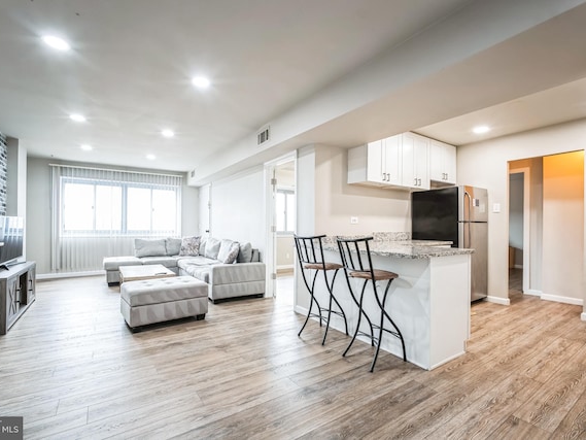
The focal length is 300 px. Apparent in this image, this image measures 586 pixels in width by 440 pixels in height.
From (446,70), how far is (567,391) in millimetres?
2329

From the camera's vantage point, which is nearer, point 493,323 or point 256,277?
point 493,323

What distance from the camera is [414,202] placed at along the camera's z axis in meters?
4.96

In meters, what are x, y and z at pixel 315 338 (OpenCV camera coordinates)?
(0.22, 1.19, 3.01)

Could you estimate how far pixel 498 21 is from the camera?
1720mm

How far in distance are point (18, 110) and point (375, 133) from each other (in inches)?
165

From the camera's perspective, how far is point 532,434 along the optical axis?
1690 millimetres

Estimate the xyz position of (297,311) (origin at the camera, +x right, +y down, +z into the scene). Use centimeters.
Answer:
(5, 120, 393)

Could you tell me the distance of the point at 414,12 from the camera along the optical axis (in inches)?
74.3

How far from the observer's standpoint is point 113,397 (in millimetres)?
1929

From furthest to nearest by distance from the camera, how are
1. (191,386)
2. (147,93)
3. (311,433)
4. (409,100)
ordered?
(147,93) > (409,100) > (191,386) > (311,433)

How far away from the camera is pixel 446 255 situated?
247 cm

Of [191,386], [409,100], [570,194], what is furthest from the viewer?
[570,194]

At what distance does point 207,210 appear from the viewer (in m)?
7.23

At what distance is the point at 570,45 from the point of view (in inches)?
68.9

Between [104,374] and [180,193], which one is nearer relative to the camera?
[104,374]

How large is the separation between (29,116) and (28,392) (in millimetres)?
3363

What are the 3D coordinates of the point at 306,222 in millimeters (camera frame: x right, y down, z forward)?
(160, 26, 3774)

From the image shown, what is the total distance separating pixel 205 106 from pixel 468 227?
12.8ft

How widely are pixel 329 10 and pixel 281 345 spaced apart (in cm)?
268

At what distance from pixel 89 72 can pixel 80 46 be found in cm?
44

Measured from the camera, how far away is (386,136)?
3448 millimetres

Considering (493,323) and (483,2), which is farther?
(493,323)
